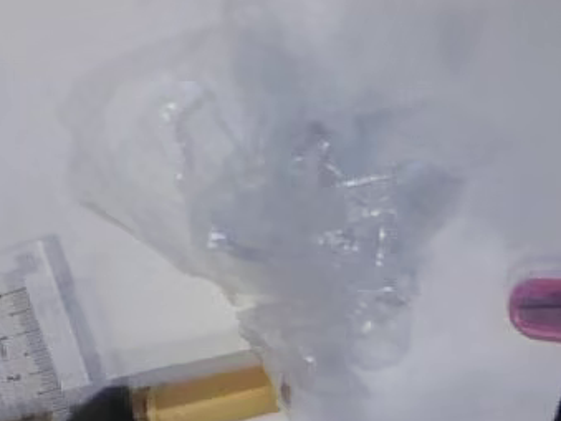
From where the picture was taken, the spot at (330, 294) is about 0.197 meters away.
In the real scene, the spot at (522, 17) and the spot at (330, 294) are separated by 0.078 meters, point to point.
From the lens, the spot at (503, 108) is about 0.184 meters away.
The spot at (541, 343) lies at a distance from the spot at (503, 108) of about 0.056 meters.
The range from the camera to the spot at (134, 120) is 0.204 meters.
